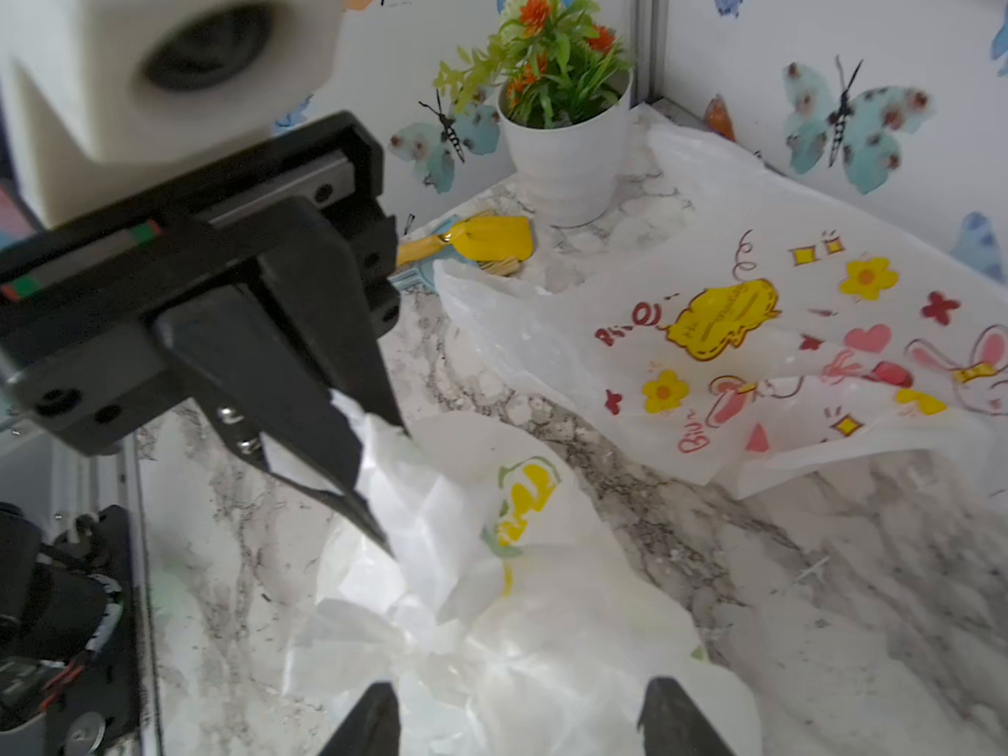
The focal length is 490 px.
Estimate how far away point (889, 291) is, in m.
0.367
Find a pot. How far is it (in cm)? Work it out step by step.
Pixel: (570, 162)
Edges: (513, 162), (627, 145)
Apparent size = √((627 − 513)² + (162 − 145)²) = 115 px
Real size ≈ 11.4 cm
Depth = focal length × real size ÷ apparent size = 490 × 11.4 ÷ 115 = 48.6 cm
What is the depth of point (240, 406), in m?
0.101
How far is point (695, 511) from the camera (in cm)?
37.1
